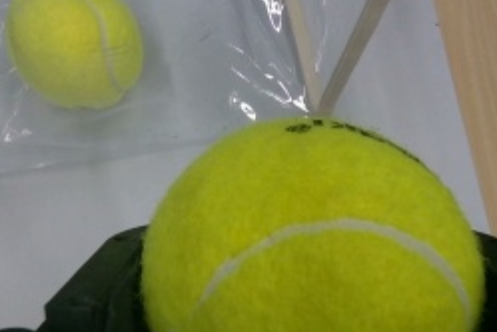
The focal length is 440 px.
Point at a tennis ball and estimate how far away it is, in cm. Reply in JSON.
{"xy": [314, 263], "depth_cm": 6.4}
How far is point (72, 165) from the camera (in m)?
0.259
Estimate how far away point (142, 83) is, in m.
0.274
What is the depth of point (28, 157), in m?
0.254
